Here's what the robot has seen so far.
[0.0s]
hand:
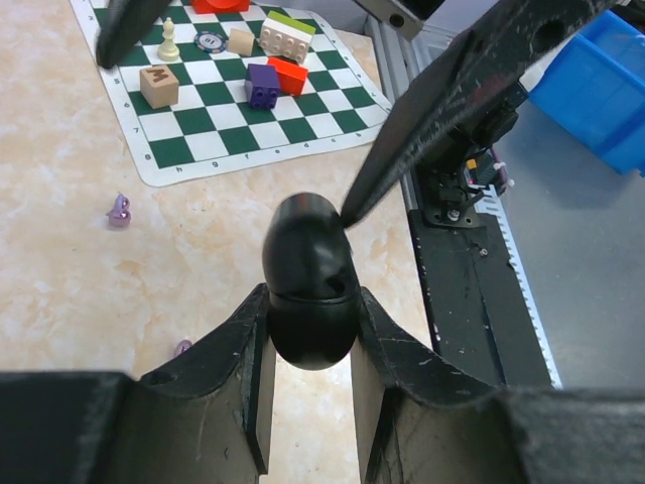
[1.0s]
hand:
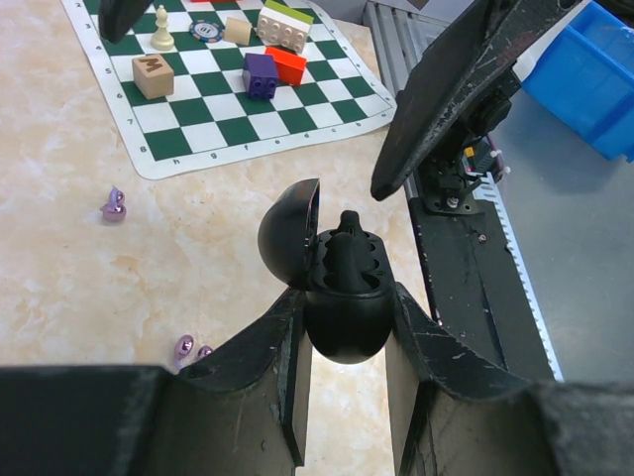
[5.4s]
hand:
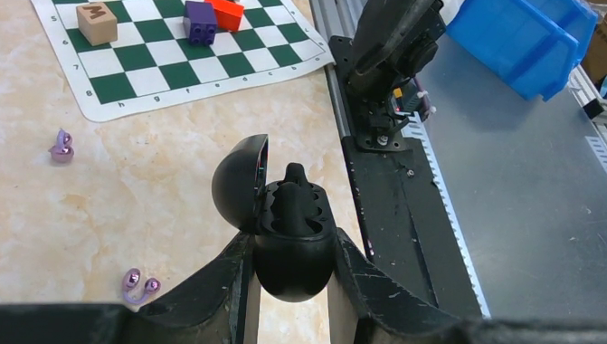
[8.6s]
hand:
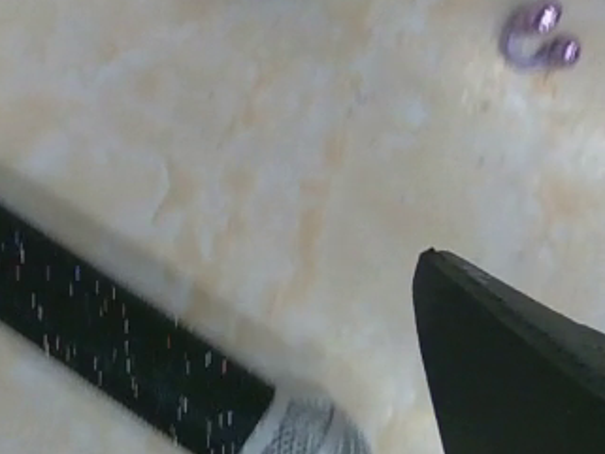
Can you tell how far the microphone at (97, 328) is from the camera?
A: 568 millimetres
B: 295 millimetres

B: 295 millimetres

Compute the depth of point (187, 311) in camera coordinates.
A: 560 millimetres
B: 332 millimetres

B: 332 millimetres

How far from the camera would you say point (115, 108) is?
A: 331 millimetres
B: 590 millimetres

A: 331 millimetres

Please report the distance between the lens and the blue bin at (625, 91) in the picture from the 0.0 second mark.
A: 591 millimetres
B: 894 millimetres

A: 591 millimetres

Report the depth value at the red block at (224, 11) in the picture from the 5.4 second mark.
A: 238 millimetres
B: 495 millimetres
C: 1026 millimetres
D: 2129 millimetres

B: 495 millimetres

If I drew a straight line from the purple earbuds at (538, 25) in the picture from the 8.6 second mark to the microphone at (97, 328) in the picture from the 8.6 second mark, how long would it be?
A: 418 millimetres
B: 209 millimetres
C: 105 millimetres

B: 209 millimetres

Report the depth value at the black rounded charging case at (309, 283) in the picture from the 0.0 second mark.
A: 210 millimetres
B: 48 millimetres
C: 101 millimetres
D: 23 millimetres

C: 101 millimetres

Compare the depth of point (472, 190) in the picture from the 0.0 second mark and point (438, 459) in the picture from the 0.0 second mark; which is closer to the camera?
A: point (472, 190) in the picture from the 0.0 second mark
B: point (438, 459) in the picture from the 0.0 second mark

B: point (438, 459) in the picture from the 0.0 second mark

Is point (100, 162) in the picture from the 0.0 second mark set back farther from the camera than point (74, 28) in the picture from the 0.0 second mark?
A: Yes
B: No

B: No

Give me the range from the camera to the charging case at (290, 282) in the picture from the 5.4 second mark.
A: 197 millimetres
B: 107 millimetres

B: 107 millimetres

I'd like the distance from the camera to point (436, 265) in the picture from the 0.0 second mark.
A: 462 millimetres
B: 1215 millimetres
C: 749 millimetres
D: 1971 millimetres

A: 462 millimetres

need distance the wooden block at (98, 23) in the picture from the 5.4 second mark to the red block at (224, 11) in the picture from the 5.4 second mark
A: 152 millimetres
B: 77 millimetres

A: 152 millimetres

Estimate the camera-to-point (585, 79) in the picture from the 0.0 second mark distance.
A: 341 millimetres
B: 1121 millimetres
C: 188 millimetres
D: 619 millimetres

D: 619 millimetres

